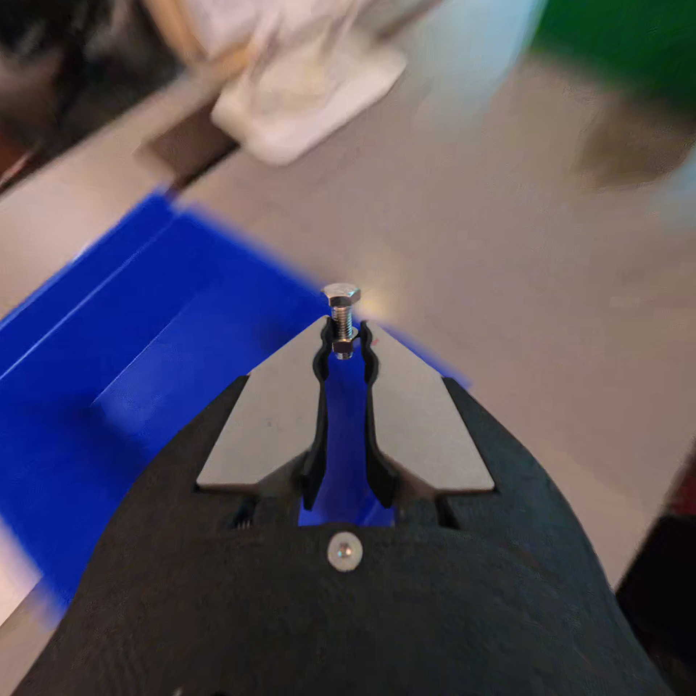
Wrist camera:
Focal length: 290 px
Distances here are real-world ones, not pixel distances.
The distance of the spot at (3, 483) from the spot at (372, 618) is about 256 mm.
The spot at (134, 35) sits 1796 mm from the camera.
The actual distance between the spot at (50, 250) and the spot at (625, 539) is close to 647 mm.
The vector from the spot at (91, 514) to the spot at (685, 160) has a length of 682 mm.
